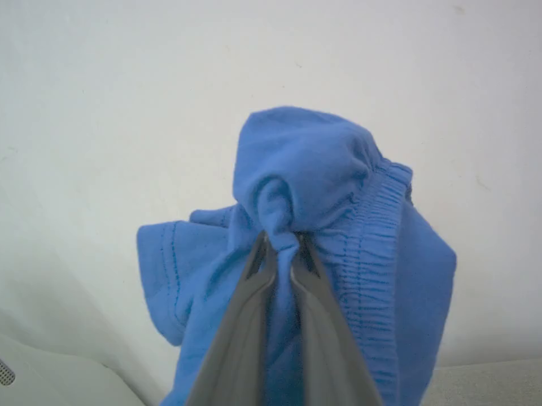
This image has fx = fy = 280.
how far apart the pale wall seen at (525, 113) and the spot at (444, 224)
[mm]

177 mm or so.

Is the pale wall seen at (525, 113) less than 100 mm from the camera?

No.

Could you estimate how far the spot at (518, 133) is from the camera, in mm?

Depth: 314 mm.

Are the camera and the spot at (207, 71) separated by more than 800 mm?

No.

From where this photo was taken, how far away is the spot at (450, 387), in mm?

Maybe 348 mm.

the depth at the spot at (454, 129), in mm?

The depth is 338 mm.

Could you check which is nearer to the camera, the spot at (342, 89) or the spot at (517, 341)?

The spot at (342, 89), it seems.

